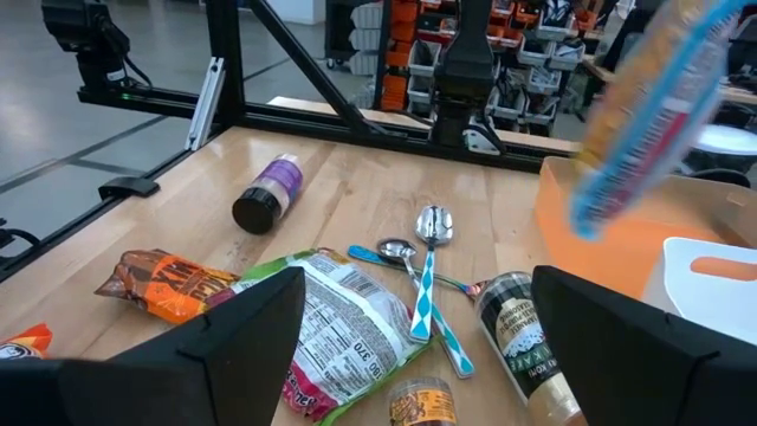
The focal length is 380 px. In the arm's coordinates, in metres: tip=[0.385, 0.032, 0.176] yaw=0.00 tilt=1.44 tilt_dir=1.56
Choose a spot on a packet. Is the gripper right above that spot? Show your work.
Packet: at (156, 279)
Where the gripper would land: below the picture
Error right in the picture ≈ -0.174 m
Error up in the picture ≈ 0.149 m
Picture right, in the arm's axes = (cos(yaw), sin(yaw)) = (cos(0.00), sin(0.00)) = (1.000, 0.000)
Picture up, in the arm's axes = (-sin(yaw), cos(yaw)) = (0.000, 1.000)
Move = error right * picture right + error up * picture up = -0.174 * (1.000, 0.000) + 0.149 * (0.000, 1.000) = (-0.174, 0.149) m
New position = tip + move = (0.385, 0.032) + (-0.174, 0.149) = (0.211, 0.181) m
Distance to move = sqrt((-0.174)^2 + 0.149^2) = 0.229 m
Lined up (within 0.02 m)? 0.229 >= 0.02, so no
